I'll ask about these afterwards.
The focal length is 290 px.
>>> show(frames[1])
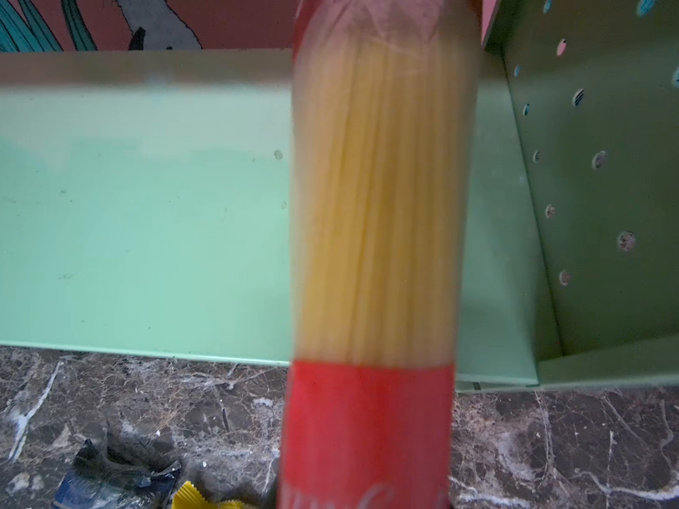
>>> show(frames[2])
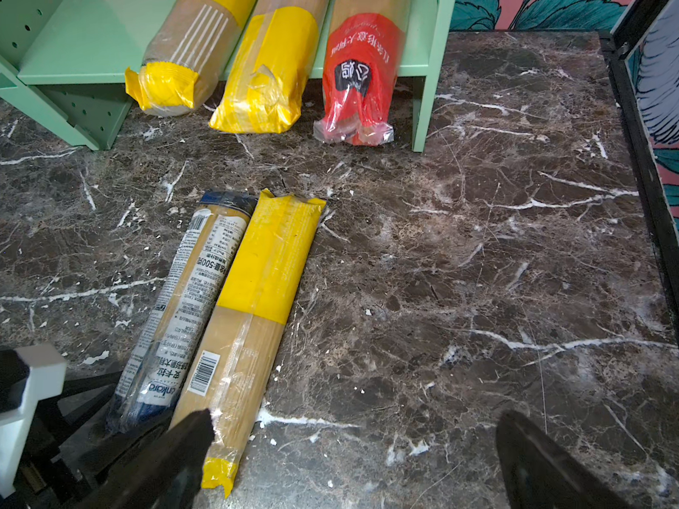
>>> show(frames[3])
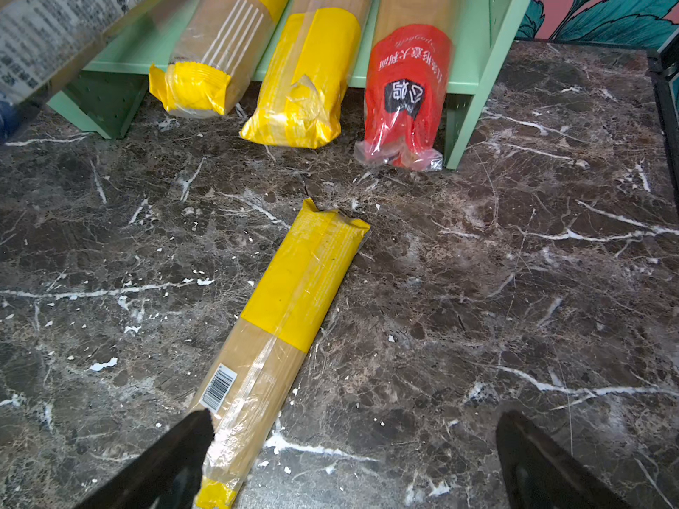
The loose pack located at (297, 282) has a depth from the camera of 31.6 centimeters.
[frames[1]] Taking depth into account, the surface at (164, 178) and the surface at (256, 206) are 5.9 centimeters apart.
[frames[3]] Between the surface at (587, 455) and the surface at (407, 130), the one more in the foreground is the surface at (407, 130).
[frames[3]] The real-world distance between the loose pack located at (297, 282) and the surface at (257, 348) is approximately 7.5 centimeters.
